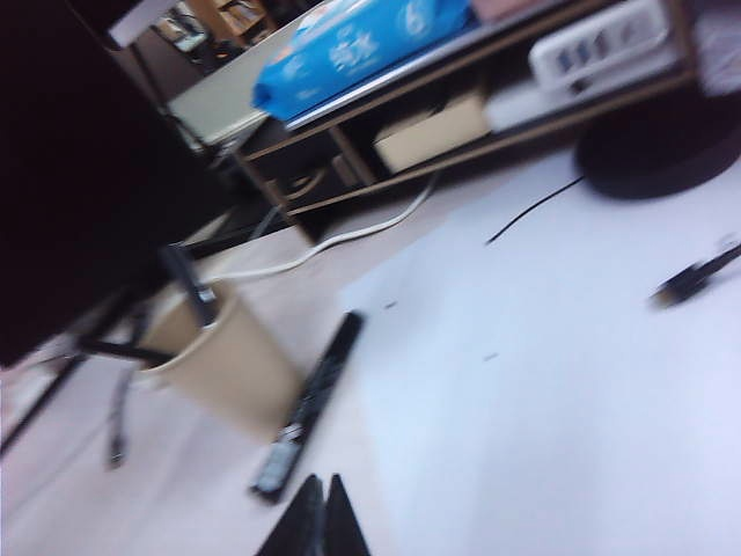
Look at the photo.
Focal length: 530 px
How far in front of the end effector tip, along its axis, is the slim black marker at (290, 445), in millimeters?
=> 148 mm
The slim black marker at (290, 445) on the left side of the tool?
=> Yes
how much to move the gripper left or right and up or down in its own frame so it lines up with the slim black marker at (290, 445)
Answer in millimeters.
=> 45 mm left / 164 mm down
